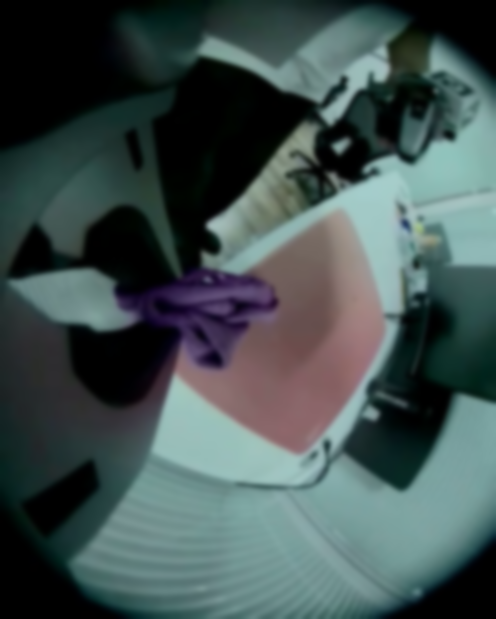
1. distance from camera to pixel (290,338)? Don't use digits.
twenty-one centimetres
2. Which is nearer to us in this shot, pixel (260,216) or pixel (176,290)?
pixel (176,290)
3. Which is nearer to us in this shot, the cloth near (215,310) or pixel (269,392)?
the cloth near (215,310)
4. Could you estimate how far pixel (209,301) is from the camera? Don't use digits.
ten centimetres
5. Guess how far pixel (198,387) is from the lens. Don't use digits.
sixteen centimetres
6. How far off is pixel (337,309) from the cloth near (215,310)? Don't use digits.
twenty-three centimetres
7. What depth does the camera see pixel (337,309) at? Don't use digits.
twenty-five centimetres
